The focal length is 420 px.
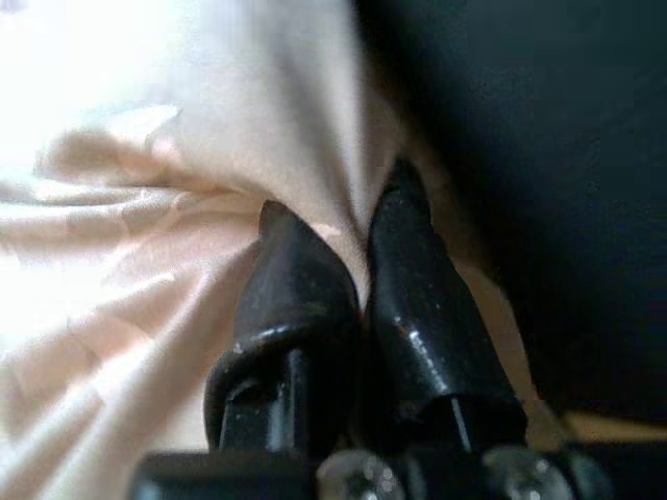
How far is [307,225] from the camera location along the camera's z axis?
0.061 metres

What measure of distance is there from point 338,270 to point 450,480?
3.0cm

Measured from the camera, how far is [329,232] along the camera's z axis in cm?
6.2

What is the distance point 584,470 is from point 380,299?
0.108 ft

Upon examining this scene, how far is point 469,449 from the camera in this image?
0.063m

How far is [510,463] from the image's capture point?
0.055 metres

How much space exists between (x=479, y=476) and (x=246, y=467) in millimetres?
30

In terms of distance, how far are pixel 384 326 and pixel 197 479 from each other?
29 mm

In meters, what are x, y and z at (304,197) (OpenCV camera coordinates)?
(-0.004, -0.007, 0.065)

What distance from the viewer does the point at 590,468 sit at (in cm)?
5.2

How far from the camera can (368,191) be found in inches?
2.61

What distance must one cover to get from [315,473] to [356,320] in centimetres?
2.0

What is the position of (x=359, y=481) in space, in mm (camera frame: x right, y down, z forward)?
(4, 30, 53)

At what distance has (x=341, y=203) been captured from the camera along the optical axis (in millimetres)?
65

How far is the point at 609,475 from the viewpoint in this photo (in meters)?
0.051

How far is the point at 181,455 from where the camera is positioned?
53mm

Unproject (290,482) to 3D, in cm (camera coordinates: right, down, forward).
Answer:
(-0.5, 2.9, 5.0)
